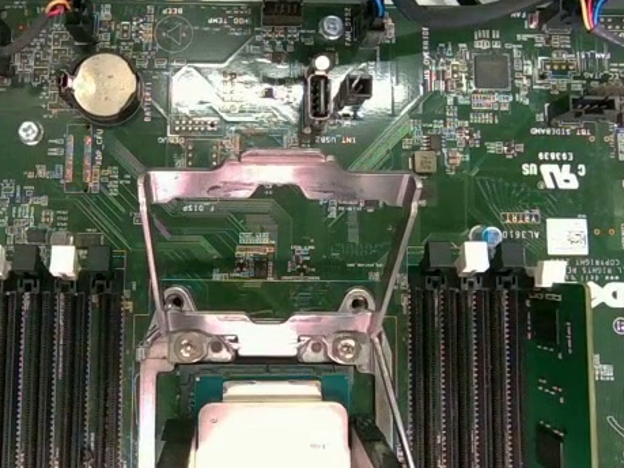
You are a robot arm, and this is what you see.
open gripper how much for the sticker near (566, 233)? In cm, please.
1.3 cm

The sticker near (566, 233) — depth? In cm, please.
16.8 cm

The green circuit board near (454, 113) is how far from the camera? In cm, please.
17.1 cm

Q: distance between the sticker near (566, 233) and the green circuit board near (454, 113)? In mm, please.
51 mm

